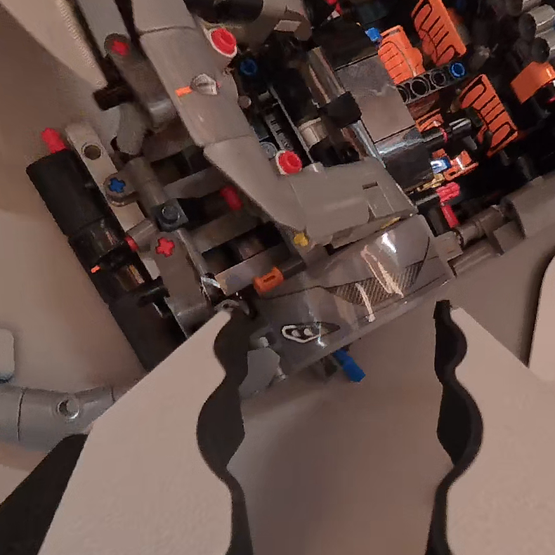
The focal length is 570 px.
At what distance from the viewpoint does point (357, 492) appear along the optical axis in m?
0.189

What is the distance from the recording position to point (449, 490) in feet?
0.246

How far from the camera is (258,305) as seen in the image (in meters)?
0.153

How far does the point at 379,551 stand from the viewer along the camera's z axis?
184mm

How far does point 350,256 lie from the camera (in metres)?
0.149

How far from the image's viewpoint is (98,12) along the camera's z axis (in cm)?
21.2

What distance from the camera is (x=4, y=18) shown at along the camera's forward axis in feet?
0.688

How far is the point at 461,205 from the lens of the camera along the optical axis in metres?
0.185
